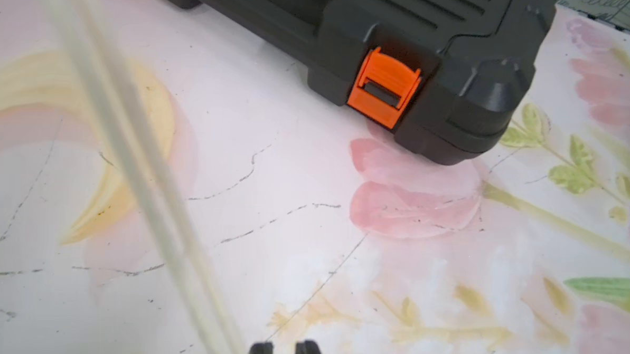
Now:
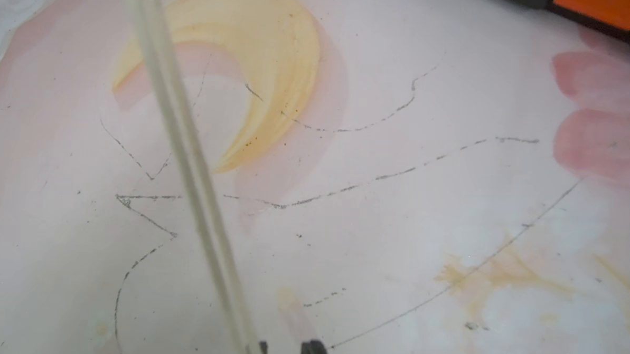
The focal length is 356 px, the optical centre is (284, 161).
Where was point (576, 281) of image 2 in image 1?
[362, 312]
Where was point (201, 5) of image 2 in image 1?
[52, 67]
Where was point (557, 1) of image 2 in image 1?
[350, 103]
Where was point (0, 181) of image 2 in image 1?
out of view
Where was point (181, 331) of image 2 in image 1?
out of view
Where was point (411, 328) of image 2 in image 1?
out of view
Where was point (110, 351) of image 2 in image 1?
out of view
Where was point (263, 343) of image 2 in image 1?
out of view
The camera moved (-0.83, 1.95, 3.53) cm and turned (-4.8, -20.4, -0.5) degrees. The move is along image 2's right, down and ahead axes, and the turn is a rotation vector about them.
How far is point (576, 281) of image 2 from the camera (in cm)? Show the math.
Match in image 1: (362, 312)
Lens distortion: small, but non-square pixels can throw off triangulation
Depth ≈ 15.2 cm
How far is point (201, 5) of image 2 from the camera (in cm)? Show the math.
Match in image 1: (52, 67)
Lens distortion: small, but non-square pixels can throw off triangulation
Depth ≈ 27.0 cm
